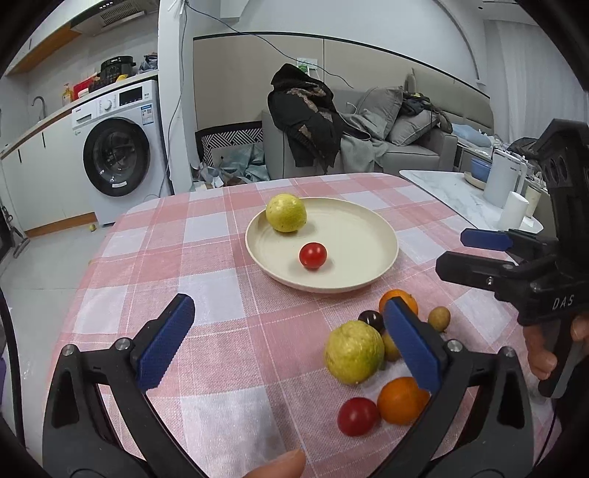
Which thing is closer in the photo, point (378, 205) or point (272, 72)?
point (378, 205)

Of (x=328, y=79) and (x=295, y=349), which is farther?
(x=328, y=79)

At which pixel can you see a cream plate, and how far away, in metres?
[364, 235], 0.318 metres

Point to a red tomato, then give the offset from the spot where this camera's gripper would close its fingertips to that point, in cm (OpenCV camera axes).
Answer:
(313, 256), offset (2.8, -0.7, 11.9)

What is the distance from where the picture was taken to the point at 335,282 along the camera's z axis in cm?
24.2

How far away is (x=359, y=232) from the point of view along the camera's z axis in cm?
32.4

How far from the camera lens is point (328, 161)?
108.4 centimetres

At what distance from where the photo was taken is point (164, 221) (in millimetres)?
361

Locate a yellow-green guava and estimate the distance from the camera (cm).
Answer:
[286,213], 29.0 cm

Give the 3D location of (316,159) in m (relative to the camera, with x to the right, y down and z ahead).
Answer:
(0.135, -0.346, 1.046)

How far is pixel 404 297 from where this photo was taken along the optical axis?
0.594 ft

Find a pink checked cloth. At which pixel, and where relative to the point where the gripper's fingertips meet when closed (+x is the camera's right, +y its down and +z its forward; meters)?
[206,265], offset (-0.103, 0.008, 0.140)

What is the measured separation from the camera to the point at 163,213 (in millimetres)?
385

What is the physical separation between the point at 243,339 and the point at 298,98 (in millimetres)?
1105

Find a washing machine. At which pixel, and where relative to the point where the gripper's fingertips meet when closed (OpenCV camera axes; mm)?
(118, 162), offset (-1122, -490, 1001)

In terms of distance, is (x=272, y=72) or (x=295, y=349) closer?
(x=295, y=349)

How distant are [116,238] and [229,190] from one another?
9.99 inches

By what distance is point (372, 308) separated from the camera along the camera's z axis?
21.5cm

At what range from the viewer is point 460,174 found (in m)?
0.952

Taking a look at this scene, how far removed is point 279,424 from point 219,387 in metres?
0.057

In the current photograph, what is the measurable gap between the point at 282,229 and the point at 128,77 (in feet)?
5.148

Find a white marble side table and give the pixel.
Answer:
(453, 195)

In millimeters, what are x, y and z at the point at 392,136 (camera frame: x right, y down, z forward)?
(767, -706, 1451)
